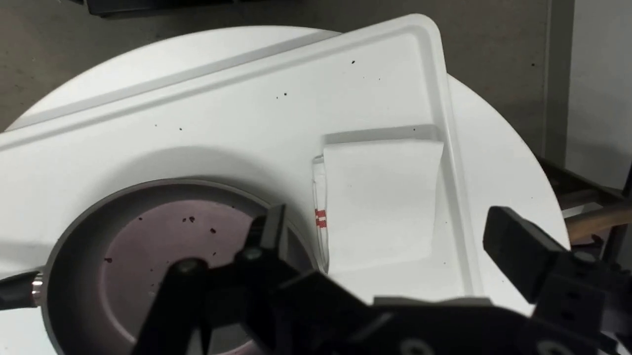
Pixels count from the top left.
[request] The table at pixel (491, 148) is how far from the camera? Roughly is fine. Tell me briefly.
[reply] 18 inches from the camera.
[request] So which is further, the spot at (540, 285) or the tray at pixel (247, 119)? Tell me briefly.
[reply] I'd go with the tray at pixel (247, 119).
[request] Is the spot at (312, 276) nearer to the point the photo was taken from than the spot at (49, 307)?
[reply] Yes
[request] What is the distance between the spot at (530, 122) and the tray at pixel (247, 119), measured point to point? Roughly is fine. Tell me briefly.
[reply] The distance is about 51 inches.
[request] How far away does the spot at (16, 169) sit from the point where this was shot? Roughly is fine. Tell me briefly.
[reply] It's roughly 16 inches from the lens.
